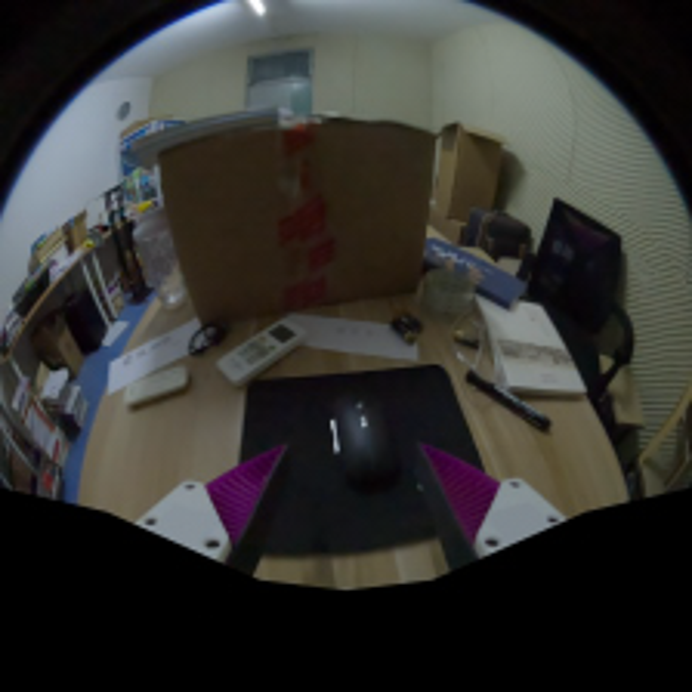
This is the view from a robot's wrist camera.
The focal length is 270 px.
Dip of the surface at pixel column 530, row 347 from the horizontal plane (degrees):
1°
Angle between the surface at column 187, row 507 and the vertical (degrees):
51°
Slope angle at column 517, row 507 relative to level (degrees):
42°
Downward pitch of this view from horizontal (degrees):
42°
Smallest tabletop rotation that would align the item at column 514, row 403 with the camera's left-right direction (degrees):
45°
